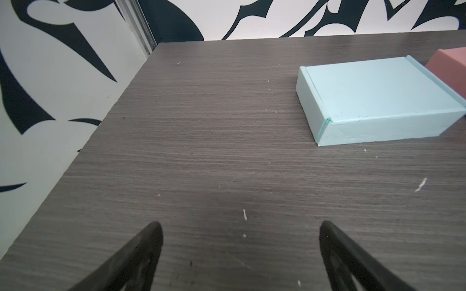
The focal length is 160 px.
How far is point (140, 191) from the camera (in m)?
0.193
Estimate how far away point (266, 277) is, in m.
0.139
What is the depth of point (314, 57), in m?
0.327
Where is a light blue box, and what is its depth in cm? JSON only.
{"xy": [377, 100], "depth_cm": 18.7}
